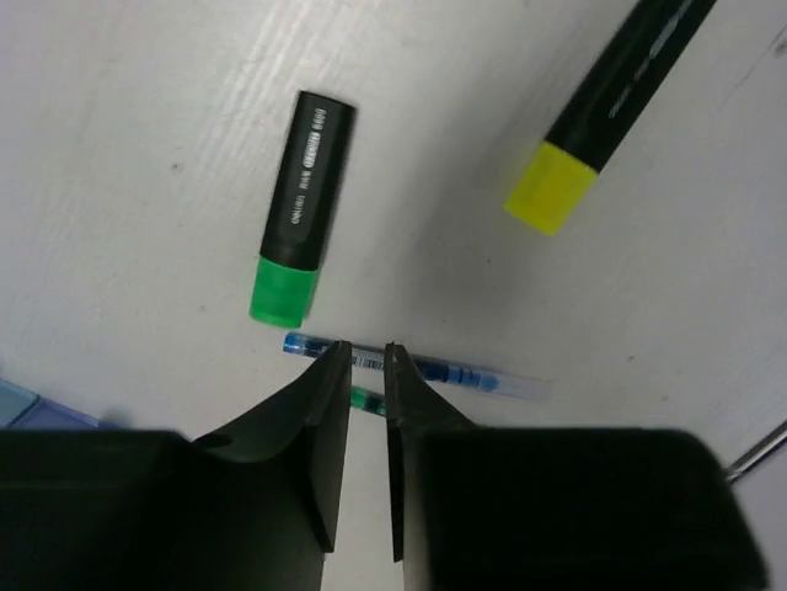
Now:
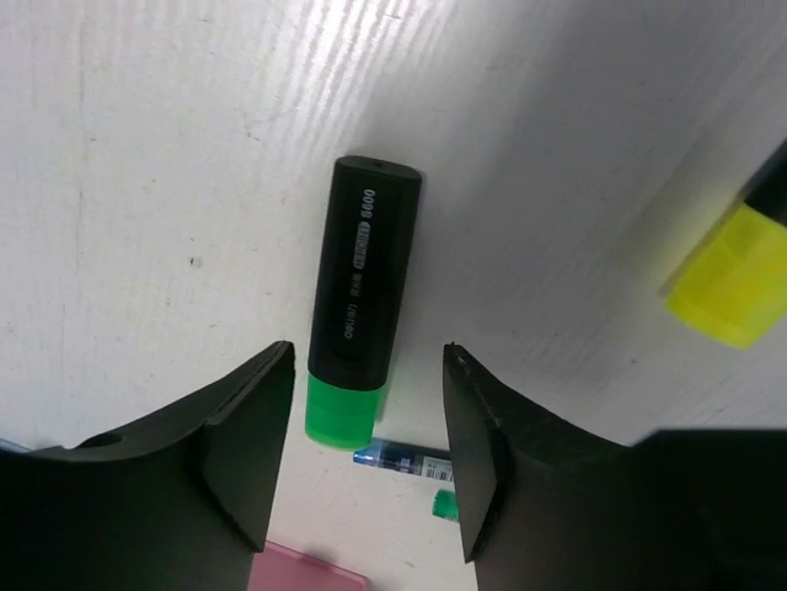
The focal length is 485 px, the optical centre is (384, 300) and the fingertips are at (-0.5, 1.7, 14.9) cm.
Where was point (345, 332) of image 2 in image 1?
[293, 218]
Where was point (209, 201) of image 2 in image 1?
[199, 118]
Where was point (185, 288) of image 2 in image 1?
[163, 191]
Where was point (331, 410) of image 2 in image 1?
[274, 287]
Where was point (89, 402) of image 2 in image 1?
[41, 303]
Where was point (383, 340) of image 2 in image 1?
[319, 230]
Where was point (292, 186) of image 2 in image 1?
[264, 112]
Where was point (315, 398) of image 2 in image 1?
[262, 278]
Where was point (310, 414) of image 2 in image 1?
[256, 293]
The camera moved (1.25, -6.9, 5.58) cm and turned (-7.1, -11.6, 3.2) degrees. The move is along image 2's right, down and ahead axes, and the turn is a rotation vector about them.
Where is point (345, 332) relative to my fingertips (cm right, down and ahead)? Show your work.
Match in image 1: (293, 218)
Lens distortion: small
Corrected for the turn = (293, 218) rotated by (7.1, 11.6, -3.2) degrees = (385, 159)
Shift in y = 159 - 332 = -173 px
Pixels from centre = 159 - 300 = -141 px
Depth = (focal length * move down - pixels from centre * move ahead) / shift = (485 * (-6.9) - (-141) * 5.58) / (-173) = (-3346.5 - (-786.78)) / (-173) = -2559.72 / (-173) = 14.8 cm
Right of the camera = (x - centre x) * depth / focal length = (345 - 384) * 14.8 / 485 = -1.2 cm
Down from the camera = (y - centre y) * depth / focal length = (332 - 300) * 14.8 / 485 = 1.0 cm
From the fingertips = (right, down, depth) - fingertips = (-1.2, 1.0, 14.8) - (-0.5, 1.7, 14.9) = (-0.7, -0.7, -0.1) cm
If I closed now, would that point be between the fingertips? yes
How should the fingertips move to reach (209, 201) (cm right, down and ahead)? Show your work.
Match in image 1: (199, 118)
Lens distortion: small
Corrected for the turn = (199, 118) rotated by (7.1, 11.6, -3.2) degrees = (287, 67)
Shift in y = 67 - 201 = -134 px
Pixels from centre = 67 - 300 = -233 px
Depth = (focal length * move down - pixels from centre * move ahead) / shift = (485 * (-6.9) - (-233) * 5.58) / (-134) = (-3346.5 - (-1300.14)) / (-134) = -2046.36 / (-134) = 15.3 cm
Right of the camera = (x - centre x) * depth / focal length = (209 - 384) * 15.3 / 485 = -5.5 cm
Down from the camera = (y - centre y) * depth / focal length = (201 - 300) * 15.3 / 485 = -3.1 cm
From the fingertips = (right, down, depth) - fingertips = (-5.5, -3.1, 15.3) - (-0.5, 1.7, 14.9) = (-5.0, -4.8, 0.4) cm
If I closed now, would that point be between the fingertips? no
